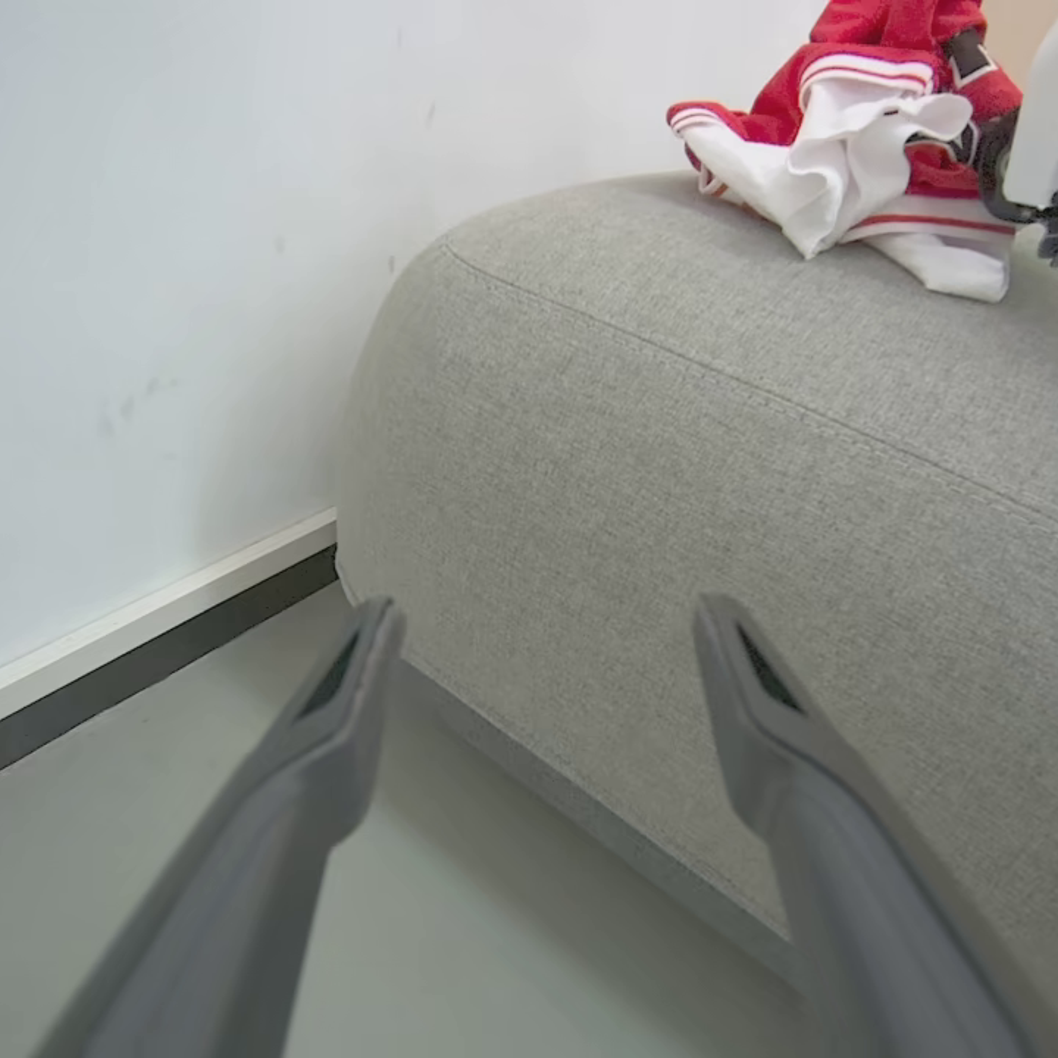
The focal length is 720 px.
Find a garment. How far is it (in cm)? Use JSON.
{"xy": [845, 152], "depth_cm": 28.8}
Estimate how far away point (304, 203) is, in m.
0.426
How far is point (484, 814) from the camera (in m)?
0.474
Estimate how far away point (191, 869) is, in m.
0.065
